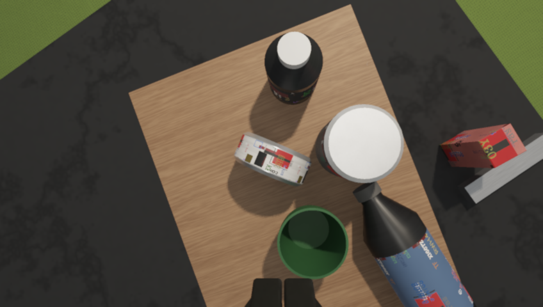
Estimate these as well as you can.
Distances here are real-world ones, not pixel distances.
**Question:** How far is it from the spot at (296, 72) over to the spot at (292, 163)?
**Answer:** approx. 9 centimeters

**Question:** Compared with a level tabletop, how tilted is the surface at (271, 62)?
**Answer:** approx. 56°

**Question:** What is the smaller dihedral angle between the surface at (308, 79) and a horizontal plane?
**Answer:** approx. 56°

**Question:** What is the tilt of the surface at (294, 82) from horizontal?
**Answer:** approx. 56°

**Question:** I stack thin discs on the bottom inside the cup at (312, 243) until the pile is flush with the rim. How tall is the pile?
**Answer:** approx. 7 centimeters

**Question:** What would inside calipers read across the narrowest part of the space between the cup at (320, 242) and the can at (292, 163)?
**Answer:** approx. 2 centimeters

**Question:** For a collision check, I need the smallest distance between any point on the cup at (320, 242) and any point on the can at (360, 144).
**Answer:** approx. 4 centimeters

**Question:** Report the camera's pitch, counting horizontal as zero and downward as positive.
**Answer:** approx. 87°

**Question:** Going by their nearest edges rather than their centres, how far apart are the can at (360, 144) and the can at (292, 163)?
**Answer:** approx. 1 centimeter

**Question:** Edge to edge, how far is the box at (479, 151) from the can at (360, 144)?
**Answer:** approx. 8 centimeters

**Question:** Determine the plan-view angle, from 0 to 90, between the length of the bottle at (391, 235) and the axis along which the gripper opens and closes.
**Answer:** approx. 59°

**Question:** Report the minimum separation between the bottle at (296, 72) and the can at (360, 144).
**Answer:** approx. 4 centimeters

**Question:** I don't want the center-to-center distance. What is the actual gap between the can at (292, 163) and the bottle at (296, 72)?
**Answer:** approx. 5 centimeters

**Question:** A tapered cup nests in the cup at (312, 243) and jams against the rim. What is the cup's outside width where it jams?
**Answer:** approx. 7 centimeters

